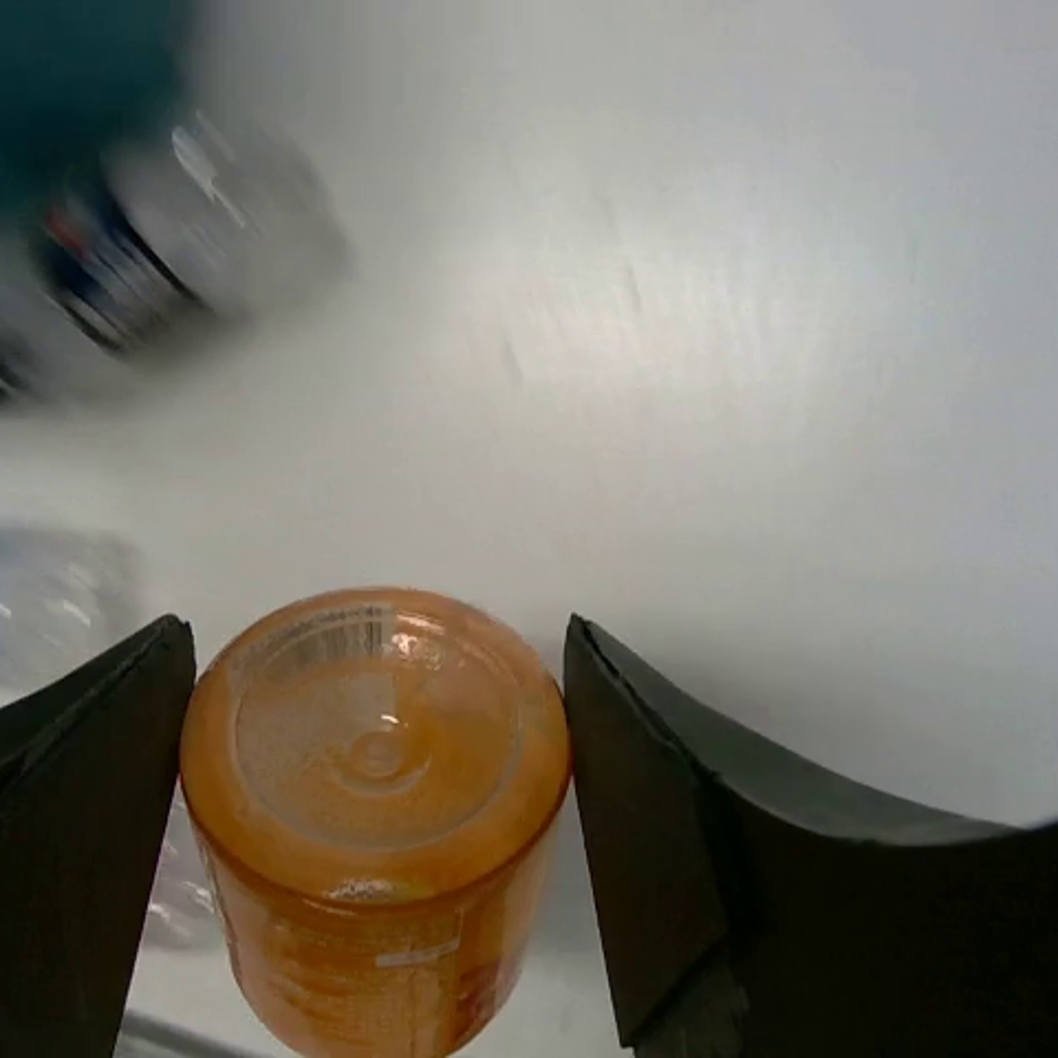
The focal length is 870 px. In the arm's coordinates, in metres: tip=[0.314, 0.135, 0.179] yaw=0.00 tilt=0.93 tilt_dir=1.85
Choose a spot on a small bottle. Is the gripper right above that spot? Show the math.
Small bottle: at (3, 605)
Spot straight below the gripper: (561, 584)
Error right in the image ≈ -0.255 m
Error up in the image ≈ -0.017 m
Image right, in the arm's axes = (cos(yaw), sin(yaw)) = (cos(0.00), sin(0.00)) = (1.000, 0.000)
Image up, in the arm's axes = (-sin(yaw), cos(yaw)) = (0.000, 1.000)
Move = error right * image right + error up * image up = -0.255 * (1.000, 0.000) + (-0.017) * (0.000, 1.000) = (-0.255, -0.017) m
New position = tip + move = (0.314, 0.135) + (-0.255, -0.017) = (0.059, 0.118) m
Length of the move = sqrt((-0.255)^2 + (-0.017)^2) = 0.256 m
Lined up (within 0.02 m)? 0.256 >= 0.02, so no
